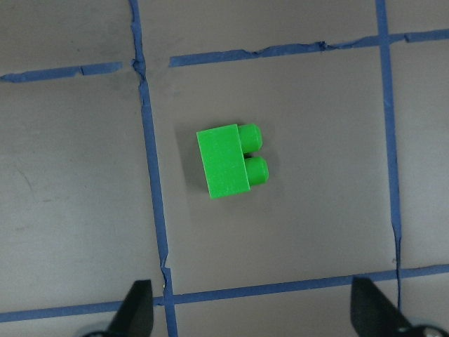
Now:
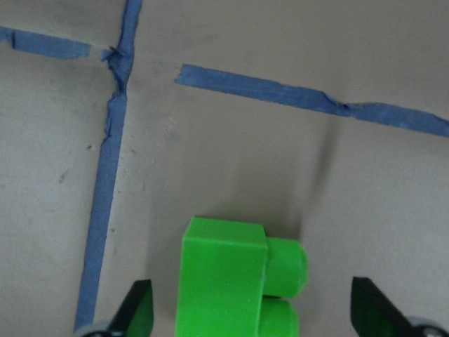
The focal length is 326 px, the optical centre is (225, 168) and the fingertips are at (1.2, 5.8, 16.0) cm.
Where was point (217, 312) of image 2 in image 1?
[224, 163]
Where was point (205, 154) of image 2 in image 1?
[195, 98]
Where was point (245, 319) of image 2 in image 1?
[238, 162]
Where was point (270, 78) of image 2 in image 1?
[214, 51]
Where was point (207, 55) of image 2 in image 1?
[180, 49]
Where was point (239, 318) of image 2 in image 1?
[235, 162]
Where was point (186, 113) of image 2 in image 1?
[179, 80]
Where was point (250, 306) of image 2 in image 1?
[238, 154]
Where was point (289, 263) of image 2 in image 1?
[250, 132]
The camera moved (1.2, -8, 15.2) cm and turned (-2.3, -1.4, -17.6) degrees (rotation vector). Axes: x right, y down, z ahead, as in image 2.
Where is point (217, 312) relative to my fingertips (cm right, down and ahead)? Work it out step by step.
Same point in image 1: (224, 163)
Lens distortion: small
With the camera's turn undone = (224, 163) rotated by (2.3, 1.4, 17.6) degrees = (235, 151)
Parallax in y = 151 - 312 = -161 px
Pixels from centre = 151 - 168 = -17 px
Depth = (focal length * move down - pixels from centre * move ahead) / parallax = (326 * (-8) - (-17) * 15.2) / (-161) = (-2608 - (-258.4)) / (-161) = -2349.6 / (-161) = 14.6 cm
Right of the camera = (x - centre x) * depth / focal length = (217 - 225) * 14.6 / 326 = -0.4 cm
Down from the camera = (y - centre y) * depth / focal length = (312 - 168) * 14.6 / 326 = 6.4 cm
Offset = (right, down, depth) - fingertips = (-0.4, 6.4, 14.6) - (1.2, 5.8, 16.0) = (-1.6, 0.6, -1.4) cm
Would closing now pinch that exact spot? yes
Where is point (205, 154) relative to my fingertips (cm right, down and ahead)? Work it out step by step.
Same point in image 1: (195, 98)
Lens distortion: small
With the camera's turn undone = (195, 98) rotated by (2.3, 1.4, 17.6) degrees = (227, 80)
Parallax in y = 80 - 154 = -74 px
Pixels from centre = 80 - 168 = -88 px
Depth = (focal length * move down - pixels from centre * move ahead) / parallax = (326 * (-8) - (-88) * 15.2) / (-74) = (-2608 - (-1337.6)) / (-74) = -1270.4 / (-74) = 17.2 cm
Right of the camera = (x - centre x) * depth / focal length = (205 - 225) * 17.2 / 326 = -1.1 cm
Down from the camera = (y - centre y) * depth / focal length = (154 - 168) * 17.2 / 326 = -0.7 cm
Offset = (right, down, depth) - fingertips = (-1.1, -0.7, 17.2) - (1.2, 5.8, 16.0) = (-2.3, -6.5, 1.2) cm
Would closing now pinch that exact spot? no
